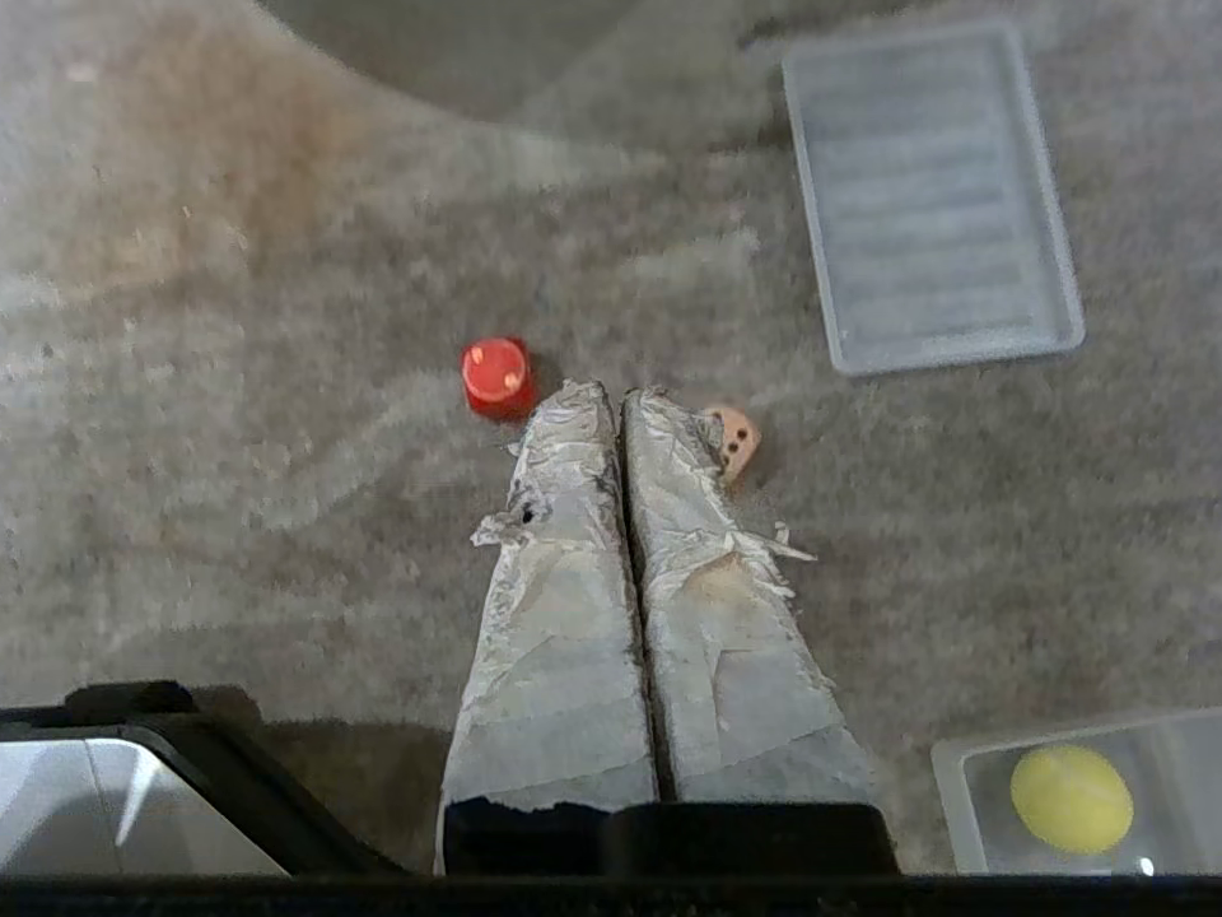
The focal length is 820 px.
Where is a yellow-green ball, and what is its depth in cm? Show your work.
Location: (1073, 799)
Endpoints: (1071, 744), (1071, 852)
Apparent size = 852 − 744 = 108 px
Actual size ≈ 6.7 cm
Depth = focal length × actual size / apparent size = 820 × 6.7 / 108 = 50.9 cm
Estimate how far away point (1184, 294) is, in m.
0.62
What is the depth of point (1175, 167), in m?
0.63
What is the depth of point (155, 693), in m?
0.57
